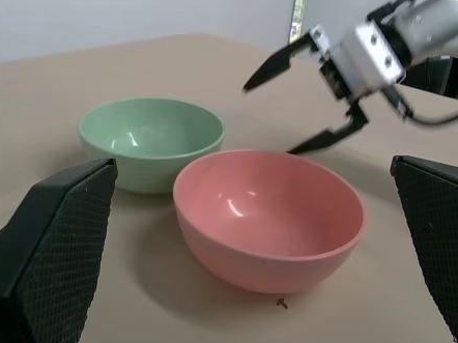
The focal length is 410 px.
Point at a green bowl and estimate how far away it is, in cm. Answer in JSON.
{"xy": [153, 136], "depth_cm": 42.8}
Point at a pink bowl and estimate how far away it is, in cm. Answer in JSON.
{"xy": [269, 219], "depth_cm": 33.0}
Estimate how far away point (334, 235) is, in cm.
29.3
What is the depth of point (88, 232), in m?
0.081
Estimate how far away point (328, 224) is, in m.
0.302
